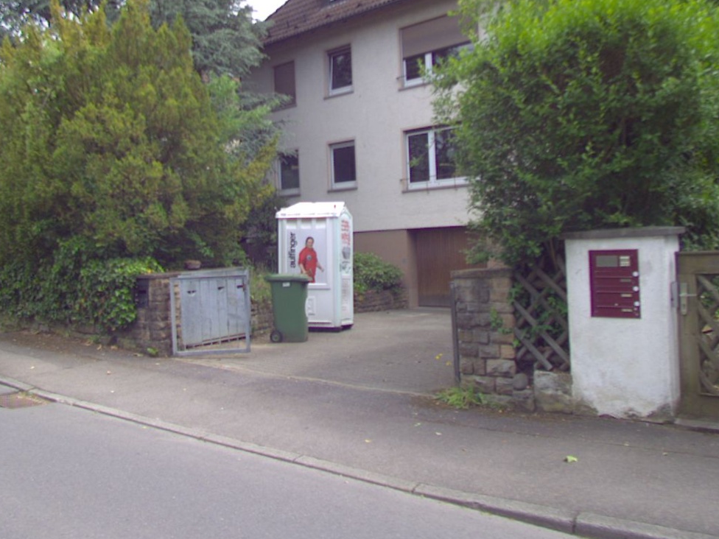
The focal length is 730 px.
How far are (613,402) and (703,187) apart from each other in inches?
66.7

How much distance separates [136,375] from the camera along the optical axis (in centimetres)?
958

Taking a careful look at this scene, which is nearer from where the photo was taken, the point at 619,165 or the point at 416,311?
the point at 619,165

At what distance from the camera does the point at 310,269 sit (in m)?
12.9

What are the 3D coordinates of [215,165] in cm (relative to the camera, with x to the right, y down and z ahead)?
(-217, -152, 1080)

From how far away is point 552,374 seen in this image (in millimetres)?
6240

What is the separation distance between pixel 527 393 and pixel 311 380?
13.0ft

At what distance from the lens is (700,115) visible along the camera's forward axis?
534cm

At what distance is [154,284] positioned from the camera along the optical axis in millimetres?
10102

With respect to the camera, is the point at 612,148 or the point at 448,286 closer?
the point at 612,148

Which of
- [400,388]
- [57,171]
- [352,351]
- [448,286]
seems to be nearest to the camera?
[400,388]

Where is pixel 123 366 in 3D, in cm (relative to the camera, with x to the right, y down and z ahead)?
(-325, 130, 984)

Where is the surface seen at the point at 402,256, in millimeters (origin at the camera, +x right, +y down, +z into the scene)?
(1131, -360, 20590)

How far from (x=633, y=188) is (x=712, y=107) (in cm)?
72

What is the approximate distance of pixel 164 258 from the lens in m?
11.2

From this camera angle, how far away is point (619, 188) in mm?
5784

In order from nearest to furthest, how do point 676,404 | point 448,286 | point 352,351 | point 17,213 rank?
point 676,404 < point 17,213 < point 352,351 < point 448,286

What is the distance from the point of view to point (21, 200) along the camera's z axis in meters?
10.7

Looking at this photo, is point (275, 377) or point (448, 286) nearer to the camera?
point (275, 377)

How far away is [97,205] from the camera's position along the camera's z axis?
31.6 feet

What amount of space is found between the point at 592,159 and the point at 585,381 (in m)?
1.63

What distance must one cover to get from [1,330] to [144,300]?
14.5 feet

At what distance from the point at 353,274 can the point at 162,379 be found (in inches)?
194
